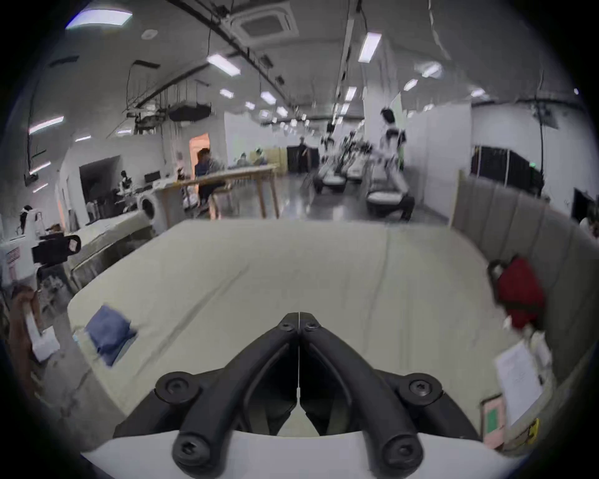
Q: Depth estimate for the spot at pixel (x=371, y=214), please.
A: Approx. 241 centimetres.
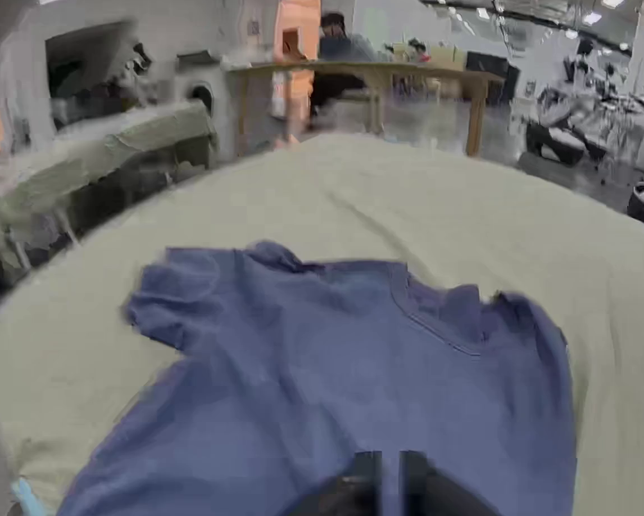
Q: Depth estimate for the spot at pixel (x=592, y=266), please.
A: Approx. 40 centimetres.
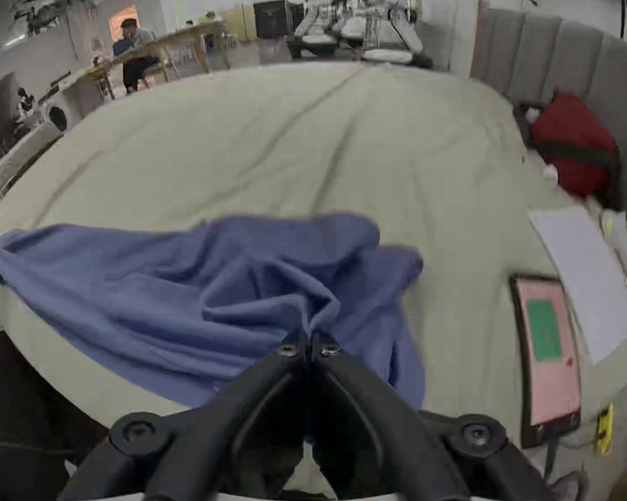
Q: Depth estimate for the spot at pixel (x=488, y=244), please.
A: Approx. 21 centimetres.
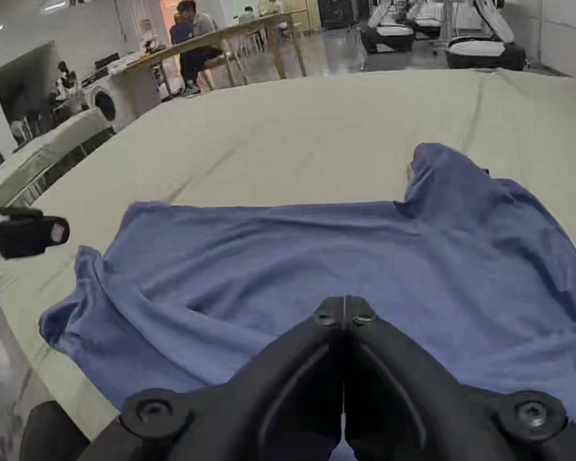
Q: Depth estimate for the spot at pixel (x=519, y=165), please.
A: Approx. 32 centimetres.
